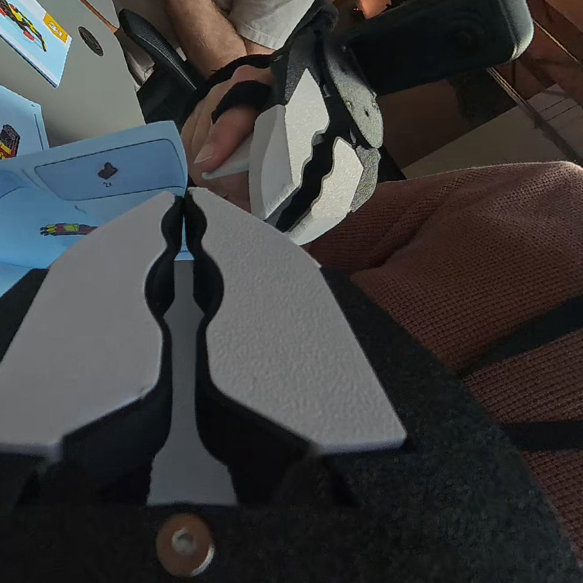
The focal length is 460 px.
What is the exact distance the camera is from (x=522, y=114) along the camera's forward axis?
17.284 feet

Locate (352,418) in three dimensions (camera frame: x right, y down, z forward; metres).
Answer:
(0.007, 0.017, 0.073)

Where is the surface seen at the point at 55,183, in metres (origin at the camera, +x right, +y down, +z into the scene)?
(-0.083, -0.038, 0.145)

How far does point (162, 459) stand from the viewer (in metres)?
0.250

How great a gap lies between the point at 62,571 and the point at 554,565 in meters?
0.054

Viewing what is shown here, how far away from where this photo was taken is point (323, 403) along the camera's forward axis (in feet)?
0.243

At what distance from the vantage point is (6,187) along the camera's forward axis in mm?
148

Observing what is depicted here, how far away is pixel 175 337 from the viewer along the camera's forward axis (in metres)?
0.314

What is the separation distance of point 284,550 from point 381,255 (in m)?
0.396

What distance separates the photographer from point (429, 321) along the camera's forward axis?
0.348 m

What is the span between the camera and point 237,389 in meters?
0.073

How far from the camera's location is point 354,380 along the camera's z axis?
7.8 cm

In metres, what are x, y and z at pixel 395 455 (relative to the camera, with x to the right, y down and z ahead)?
(0.013, 0.021, 0.071)

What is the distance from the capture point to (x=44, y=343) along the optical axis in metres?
0.072
